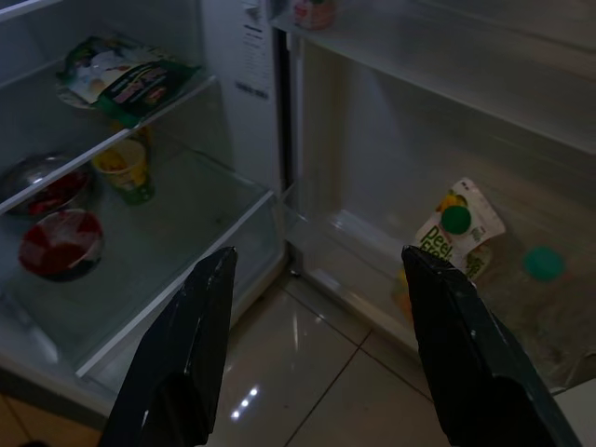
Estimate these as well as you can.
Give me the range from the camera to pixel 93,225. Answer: around 57.9 cm
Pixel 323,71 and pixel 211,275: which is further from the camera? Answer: pixel 323,71
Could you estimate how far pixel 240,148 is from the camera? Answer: around 65.4 cm
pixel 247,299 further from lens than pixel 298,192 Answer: yes
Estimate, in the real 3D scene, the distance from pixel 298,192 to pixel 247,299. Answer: around 30.3 cm
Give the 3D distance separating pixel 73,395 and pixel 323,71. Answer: around 51.8 cm
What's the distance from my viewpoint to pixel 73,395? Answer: around 49.3 cm
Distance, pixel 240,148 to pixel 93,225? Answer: around 26.2 cm
